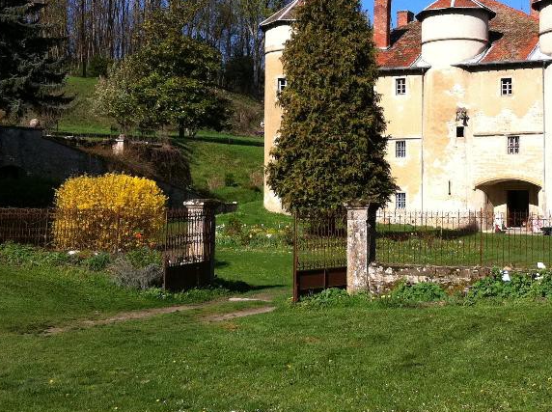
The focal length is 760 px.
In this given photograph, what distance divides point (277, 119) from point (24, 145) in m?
13.7

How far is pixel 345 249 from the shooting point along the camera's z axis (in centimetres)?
1731

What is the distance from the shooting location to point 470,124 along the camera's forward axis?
1449 inches

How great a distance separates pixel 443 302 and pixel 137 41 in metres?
48.1

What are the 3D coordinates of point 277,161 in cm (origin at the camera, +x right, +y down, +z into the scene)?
(7, -180, 3067)

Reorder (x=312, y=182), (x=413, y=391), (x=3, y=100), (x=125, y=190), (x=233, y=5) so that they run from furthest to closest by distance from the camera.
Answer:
1. (x=233, y=5)
2. (x=3, y=100)
3. (x=312, y=182)
4. (x=125, y=190)
5. (x=413, y=391)

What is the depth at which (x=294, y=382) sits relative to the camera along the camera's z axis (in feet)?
30.6

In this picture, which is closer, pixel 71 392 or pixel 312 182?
pixel 71 392

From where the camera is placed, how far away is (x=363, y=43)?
29835 millimetres

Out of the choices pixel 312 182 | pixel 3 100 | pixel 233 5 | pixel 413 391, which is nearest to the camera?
pixel 413 391

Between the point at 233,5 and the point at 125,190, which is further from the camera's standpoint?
the point at 233,5

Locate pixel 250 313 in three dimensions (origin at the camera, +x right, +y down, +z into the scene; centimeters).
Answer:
(-48, 209, 1516)

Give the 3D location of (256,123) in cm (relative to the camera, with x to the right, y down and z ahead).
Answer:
(-158, -674, 6135)

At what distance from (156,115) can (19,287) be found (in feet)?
105

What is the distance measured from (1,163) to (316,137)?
12.2 meters

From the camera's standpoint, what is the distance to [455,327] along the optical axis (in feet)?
36.4

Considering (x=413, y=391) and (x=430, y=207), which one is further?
(x=430, y=207)

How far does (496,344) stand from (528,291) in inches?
134

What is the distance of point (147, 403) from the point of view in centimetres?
860

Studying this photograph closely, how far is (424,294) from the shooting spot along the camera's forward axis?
13945 mm

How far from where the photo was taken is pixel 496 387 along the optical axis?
845 cm

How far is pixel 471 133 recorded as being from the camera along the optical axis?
36.7m

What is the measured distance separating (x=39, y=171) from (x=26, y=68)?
684 cm
